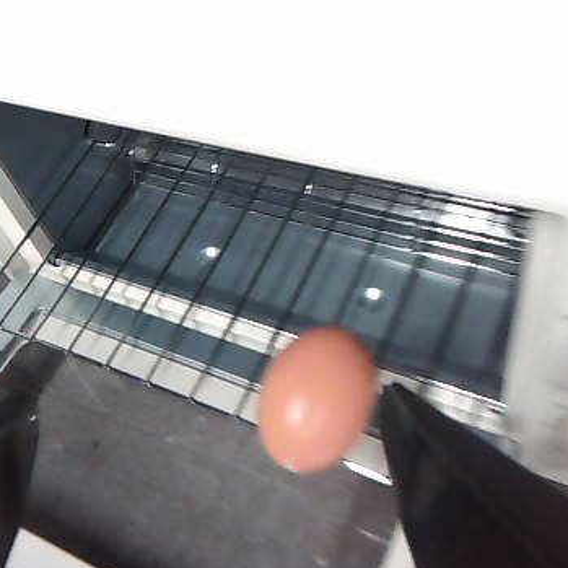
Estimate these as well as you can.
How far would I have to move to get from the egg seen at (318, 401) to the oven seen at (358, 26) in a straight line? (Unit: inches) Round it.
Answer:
6in
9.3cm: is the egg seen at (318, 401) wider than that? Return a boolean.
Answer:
false
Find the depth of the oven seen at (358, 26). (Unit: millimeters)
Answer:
Roughly 253mm from the viewpoint.
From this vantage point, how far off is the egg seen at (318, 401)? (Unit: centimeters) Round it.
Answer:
About 29cm from the camera.
